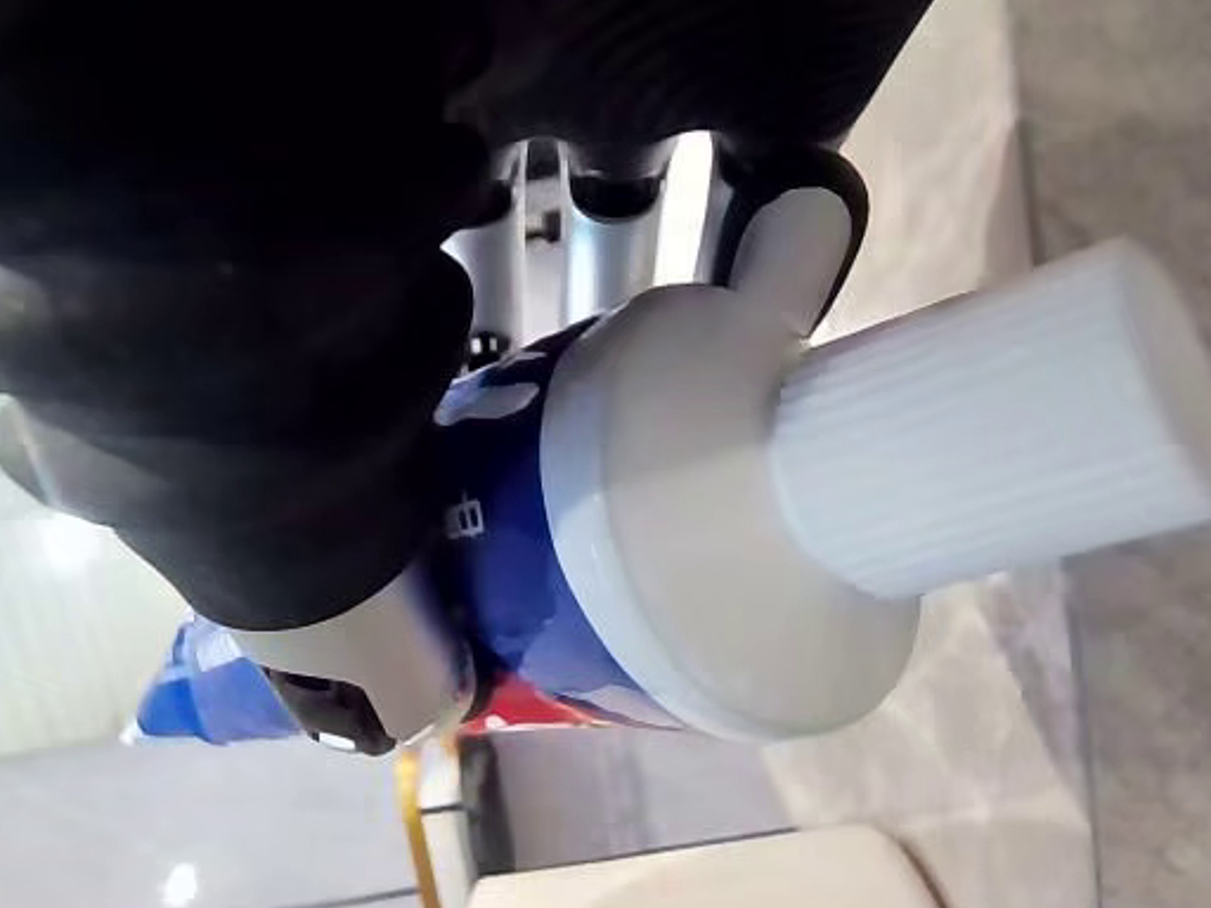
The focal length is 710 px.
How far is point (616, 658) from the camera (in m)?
0.075
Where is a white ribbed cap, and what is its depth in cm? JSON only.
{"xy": [1030, 419], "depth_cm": 6.1}
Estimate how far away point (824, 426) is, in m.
0.070
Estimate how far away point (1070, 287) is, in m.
0.060
